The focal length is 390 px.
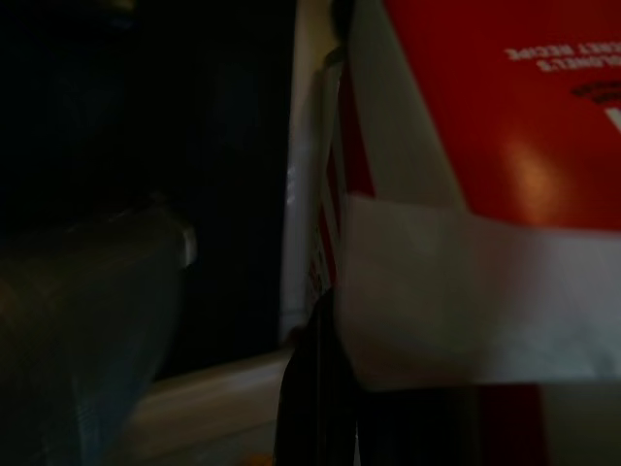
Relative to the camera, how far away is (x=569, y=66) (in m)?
0.077

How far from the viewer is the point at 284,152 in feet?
2.004

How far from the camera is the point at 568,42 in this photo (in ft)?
0.263

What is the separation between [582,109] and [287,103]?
0.553 metres

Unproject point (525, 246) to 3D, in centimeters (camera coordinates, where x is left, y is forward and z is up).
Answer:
(-4.2, 7.7, -0.3)

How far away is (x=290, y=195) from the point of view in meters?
0.631

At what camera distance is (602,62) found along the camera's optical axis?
76 millimetres

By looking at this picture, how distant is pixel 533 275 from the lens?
0.075 m

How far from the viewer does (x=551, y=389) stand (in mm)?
66

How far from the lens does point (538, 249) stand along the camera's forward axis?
0.076m

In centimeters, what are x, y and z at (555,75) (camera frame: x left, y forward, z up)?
(-4.8, 7.6, 3.0)

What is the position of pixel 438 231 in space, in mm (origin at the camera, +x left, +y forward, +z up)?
(-27, 83, 0)

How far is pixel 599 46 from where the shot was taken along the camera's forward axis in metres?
0.078
